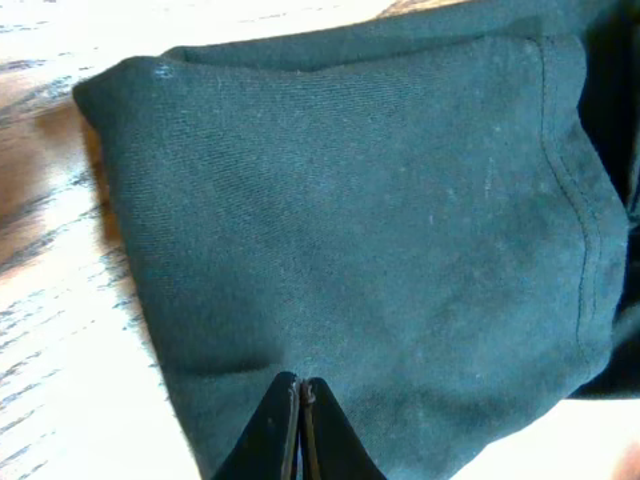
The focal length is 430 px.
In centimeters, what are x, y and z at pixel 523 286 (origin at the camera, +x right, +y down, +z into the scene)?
(8.4, 1.9, 18.3)

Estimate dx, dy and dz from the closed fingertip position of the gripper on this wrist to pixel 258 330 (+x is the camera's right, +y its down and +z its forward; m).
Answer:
(-0.014, -0.008, 0.032)

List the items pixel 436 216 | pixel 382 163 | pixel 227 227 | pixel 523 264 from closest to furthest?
1. pixel 227 227
2. pixel 382 163
3. pixel 436 216
4. pixel 523 264

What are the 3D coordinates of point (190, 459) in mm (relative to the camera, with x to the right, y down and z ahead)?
(-42, 71, 138)

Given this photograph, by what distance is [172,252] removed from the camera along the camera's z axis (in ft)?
0.358

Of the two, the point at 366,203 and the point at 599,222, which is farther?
the point at 599,222

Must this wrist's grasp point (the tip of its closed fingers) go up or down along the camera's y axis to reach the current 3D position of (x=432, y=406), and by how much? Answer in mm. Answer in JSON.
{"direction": "down", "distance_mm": 30}

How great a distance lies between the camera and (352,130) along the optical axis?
129 mm

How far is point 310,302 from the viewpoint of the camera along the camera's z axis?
5.36 inches

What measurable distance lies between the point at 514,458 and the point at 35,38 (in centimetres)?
31.3

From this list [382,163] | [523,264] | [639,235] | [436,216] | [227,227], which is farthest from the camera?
[639,235]

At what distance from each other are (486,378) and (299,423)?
0.429 feet

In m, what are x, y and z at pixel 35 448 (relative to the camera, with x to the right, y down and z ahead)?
(-0.075, 0.055, 0.110)

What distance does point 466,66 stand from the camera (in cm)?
14.9

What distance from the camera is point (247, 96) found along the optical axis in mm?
108

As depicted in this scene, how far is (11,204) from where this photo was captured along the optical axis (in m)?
0.094

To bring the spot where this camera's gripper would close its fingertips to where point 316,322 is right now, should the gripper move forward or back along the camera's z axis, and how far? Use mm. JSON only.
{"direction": "forward", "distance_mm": 44}

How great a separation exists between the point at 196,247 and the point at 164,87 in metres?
0.040

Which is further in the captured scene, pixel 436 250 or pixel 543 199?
pixel 543 199

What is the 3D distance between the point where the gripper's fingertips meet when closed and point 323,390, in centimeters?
1.4

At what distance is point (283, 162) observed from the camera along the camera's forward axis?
0.391 ft

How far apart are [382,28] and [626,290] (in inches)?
7.06

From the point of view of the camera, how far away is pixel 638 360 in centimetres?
21.9

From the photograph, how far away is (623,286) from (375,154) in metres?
0.162

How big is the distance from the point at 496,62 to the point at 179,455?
6.78 inches

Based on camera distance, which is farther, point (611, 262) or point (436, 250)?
point (611, 262)

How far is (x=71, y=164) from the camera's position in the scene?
0.325 ft
